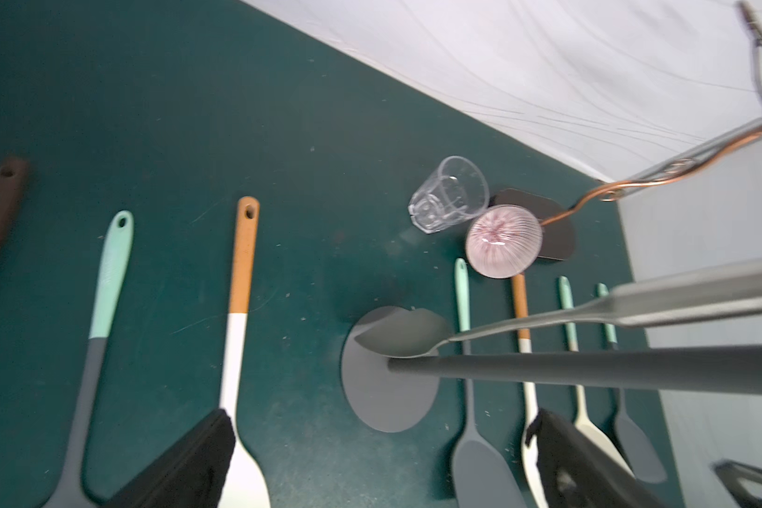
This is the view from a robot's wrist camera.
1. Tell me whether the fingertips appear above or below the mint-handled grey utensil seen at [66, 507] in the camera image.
above
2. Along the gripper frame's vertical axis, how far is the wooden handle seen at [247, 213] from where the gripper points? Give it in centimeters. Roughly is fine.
4 down
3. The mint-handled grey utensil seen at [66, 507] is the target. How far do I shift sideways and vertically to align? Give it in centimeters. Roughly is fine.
24 to the left / 18 down
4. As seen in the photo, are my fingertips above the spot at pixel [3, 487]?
yes
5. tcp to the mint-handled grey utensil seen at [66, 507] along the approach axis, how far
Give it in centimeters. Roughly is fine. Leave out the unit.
7
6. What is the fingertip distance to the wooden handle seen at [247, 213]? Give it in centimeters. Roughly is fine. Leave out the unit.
32
